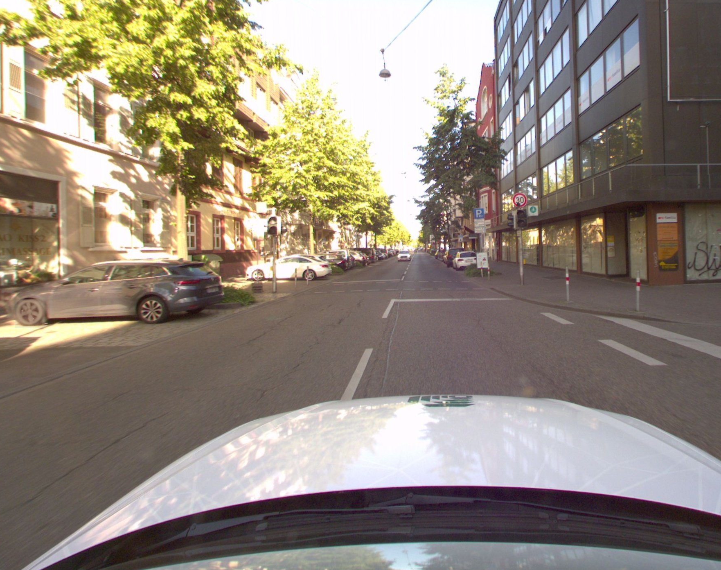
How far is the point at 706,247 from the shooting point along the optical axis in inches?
444

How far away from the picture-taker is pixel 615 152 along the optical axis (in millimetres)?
16895

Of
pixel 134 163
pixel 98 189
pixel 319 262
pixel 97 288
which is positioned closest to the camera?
pixel 97 288

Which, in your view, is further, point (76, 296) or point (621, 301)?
point (76, 296)

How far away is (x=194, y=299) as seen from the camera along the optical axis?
1051cm

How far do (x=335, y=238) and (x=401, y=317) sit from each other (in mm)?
49778

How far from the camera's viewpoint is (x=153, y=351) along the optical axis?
24.1 feet

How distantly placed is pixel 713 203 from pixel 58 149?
2208 cm

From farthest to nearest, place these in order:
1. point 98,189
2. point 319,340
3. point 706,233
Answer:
point 98,189
point 706,233
point 319,340

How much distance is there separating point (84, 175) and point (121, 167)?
6.28 feet

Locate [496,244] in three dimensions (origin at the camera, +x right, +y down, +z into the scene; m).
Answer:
(13.82, -3.98, 37.81)

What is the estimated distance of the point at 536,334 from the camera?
680 cm

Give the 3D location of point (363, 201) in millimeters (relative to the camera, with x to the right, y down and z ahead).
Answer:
(584, -7660, 36601)

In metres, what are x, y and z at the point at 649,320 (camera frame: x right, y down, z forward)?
(6.25, 0.79, 7.67)

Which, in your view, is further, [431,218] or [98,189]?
[431,218]

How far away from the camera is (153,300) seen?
10323 millimetres

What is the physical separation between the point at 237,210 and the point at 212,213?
2.96 metres

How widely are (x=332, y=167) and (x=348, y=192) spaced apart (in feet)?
12.5

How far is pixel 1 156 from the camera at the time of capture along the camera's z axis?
44.1 feet

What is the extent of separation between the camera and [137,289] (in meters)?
10.4

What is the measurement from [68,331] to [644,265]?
16.0 metres

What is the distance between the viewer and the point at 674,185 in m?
11.1

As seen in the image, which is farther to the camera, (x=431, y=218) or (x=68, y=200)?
(x=431, y=218)
